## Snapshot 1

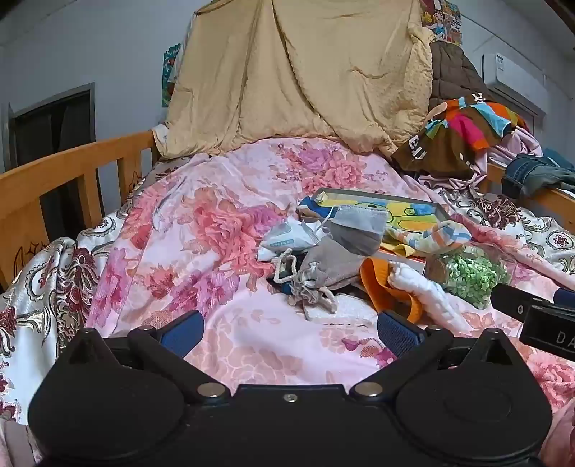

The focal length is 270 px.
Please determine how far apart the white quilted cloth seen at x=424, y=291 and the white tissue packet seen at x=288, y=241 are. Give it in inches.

7.6 inches

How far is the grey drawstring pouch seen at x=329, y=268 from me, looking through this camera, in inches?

12.8 inches

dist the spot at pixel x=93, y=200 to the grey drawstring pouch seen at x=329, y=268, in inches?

19.0 inches

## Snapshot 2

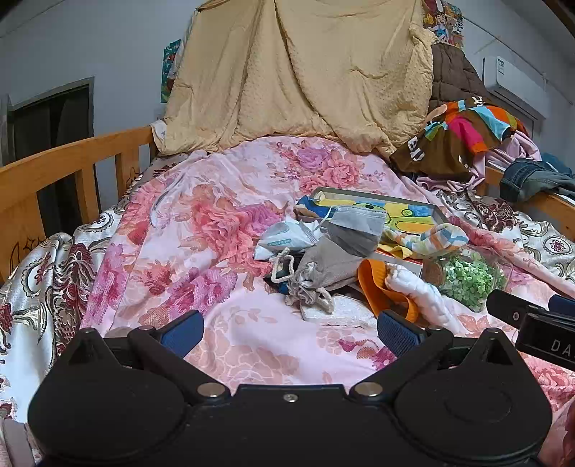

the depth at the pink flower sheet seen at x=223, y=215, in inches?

17.7 inches

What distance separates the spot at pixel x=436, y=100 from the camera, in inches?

34.0 inches

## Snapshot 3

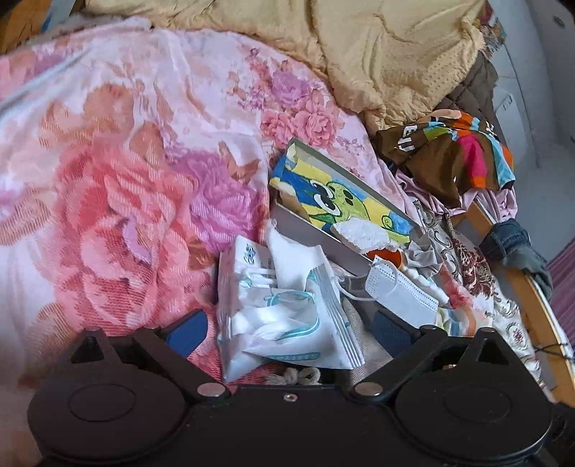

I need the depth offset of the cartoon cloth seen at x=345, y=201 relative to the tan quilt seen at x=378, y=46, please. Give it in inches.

-10.2 inches

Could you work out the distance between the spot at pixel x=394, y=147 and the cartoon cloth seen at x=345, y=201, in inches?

14.8 inches

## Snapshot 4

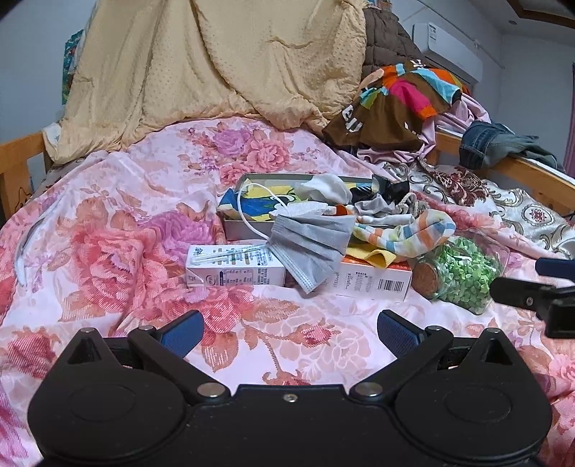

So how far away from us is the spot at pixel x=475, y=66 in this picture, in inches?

54.8 inches

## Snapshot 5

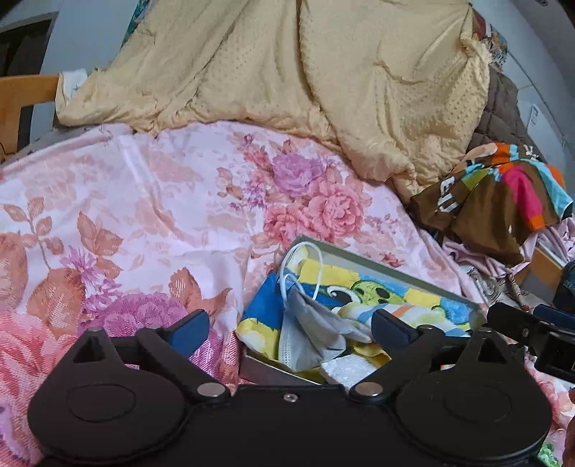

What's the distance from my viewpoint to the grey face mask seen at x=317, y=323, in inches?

8.7 inches

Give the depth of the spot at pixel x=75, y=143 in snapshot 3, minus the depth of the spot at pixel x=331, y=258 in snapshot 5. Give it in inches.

-12.3 inches

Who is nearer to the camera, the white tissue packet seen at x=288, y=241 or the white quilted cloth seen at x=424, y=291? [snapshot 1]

The white quilted cloth

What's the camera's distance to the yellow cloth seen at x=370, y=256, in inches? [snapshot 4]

11.8 inches

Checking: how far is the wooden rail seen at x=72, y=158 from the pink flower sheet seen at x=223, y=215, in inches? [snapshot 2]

12.5 inches

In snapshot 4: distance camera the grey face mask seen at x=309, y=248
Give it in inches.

11.3 inches

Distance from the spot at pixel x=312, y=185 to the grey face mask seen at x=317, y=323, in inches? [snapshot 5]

15.2 inches

